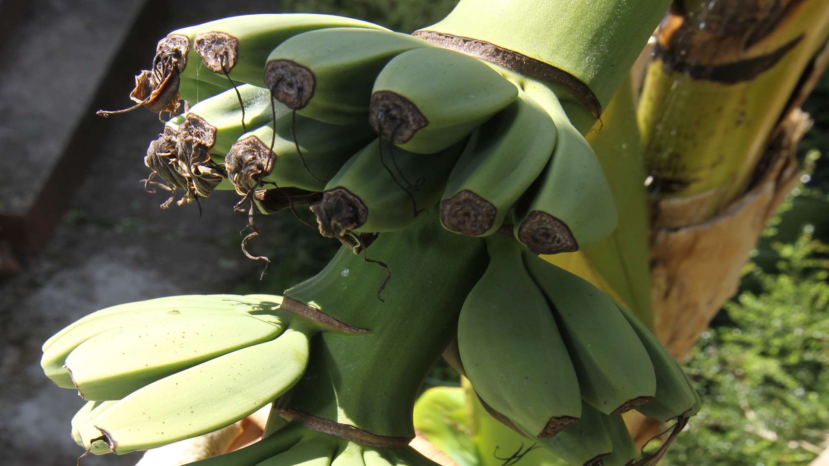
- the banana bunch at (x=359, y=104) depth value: 61.5 cm
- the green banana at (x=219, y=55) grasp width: 3.9 cm
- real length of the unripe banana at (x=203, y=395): 14.4 cm
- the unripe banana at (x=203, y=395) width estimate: 3.9 cm
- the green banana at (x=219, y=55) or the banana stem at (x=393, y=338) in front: the green banana
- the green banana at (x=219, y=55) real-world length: 17.0 cm
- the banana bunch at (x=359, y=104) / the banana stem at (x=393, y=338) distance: 16.9 cm
